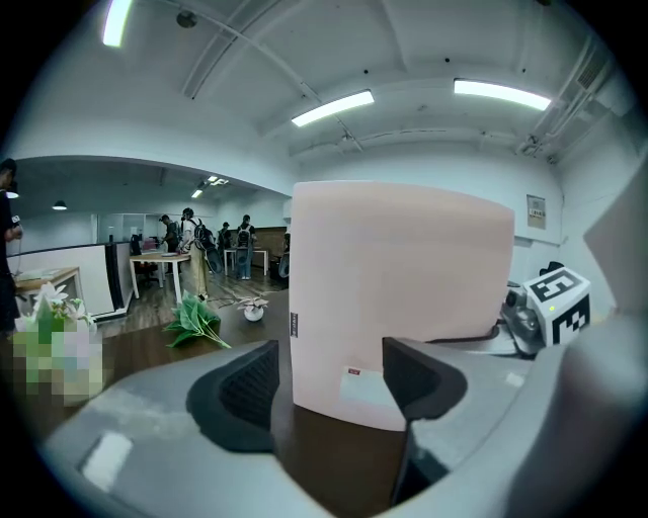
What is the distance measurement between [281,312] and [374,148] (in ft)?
10.99

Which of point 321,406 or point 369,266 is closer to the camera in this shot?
point 369,266

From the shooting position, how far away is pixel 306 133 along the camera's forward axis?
2.47 m

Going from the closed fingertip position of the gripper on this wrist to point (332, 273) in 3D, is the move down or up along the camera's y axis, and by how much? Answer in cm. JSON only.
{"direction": "up", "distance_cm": 4.4}

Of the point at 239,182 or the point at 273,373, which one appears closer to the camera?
the point at 273,373

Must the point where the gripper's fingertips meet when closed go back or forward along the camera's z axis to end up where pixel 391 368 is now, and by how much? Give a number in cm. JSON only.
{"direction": "back", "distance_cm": 3.4}

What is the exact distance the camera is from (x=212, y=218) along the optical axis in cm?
509.8

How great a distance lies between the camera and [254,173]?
2532 mm

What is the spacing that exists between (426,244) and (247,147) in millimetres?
3484

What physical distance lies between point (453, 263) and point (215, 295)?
10.154ft

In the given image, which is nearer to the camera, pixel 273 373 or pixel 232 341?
pixel 273 373

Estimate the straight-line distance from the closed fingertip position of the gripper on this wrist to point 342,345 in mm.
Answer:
73

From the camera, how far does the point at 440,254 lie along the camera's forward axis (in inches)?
5.12

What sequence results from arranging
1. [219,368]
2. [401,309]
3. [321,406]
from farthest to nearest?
1. [321,406]
2. [401,309]
3. [219,368]

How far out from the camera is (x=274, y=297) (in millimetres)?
672

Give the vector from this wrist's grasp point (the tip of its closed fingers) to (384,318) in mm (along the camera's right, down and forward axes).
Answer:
(50, 3, 40)

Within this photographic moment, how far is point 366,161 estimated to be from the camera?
2.64 m

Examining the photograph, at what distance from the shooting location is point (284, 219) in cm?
366.9

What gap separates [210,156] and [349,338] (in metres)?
3.12

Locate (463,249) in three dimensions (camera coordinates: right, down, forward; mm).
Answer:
(134, -15, 124)

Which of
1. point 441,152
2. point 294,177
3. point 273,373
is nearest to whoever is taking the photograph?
point 273,373

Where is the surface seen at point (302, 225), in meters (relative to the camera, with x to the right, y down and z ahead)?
(-0.029, -0.043, 0.160)

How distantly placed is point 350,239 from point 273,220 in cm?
424.5

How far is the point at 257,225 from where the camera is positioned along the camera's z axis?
4.26 meters

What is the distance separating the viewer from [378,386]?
16.1cm

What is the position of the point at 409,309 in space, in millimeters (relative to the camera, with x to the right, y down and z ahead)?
(82, 45, 142)

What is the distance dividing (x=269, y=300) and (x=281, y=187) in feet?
10.59
